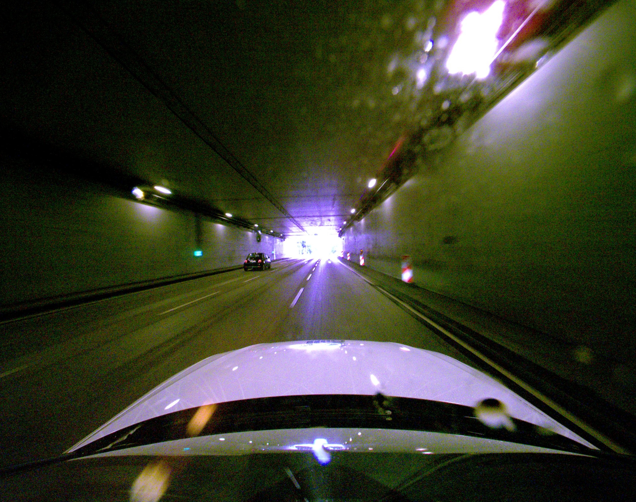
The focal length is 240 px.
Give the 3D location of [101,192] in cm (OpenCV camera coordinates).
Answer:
(-909, -233, 978)

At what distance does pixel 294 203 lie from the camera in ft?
59.0

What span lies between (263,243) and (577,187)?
3444 cm

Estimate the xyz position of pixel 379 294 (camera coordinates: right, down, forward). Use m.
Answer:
(1.89, 1.46, 7.90)

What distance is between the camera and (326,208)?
21.3 metres

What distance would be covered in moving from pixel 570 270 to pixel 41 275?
43.1 feet

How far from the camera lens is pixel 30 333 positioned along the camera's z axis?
4938 mm

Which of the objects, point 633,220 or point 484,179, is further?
point 484,179

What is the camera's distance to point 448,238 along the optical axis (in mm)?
6639

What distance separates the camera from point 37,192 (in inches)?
298

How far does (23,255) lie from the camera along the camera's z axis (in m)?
7.15

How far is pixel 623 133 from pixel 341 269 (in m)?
15.7

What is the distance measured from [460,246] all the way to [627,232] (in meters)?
3.36

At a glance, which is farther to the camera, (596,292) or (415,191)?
(415,191)

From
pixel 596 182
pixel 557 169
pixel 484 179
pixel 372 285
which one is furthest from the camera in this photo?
pixel 372 285

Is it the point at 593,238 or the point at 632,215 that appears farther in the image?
the point at 593,238

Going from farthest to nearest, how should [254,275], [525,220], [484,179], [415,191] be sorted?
1. [254,275]
2. [415,191]
3. [484,179]
4. [525,220]

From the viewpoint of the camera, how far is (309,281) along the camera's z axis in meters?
11.6

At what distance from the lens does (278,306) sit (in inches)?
257

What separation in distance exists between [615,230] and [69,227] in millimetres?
13742

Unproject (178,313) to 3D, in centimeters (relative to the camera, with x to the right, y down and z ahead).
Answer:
(-371, 162, 612)

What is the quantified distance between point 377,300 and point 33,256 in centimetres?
1066

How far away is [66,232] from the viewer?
838 cm
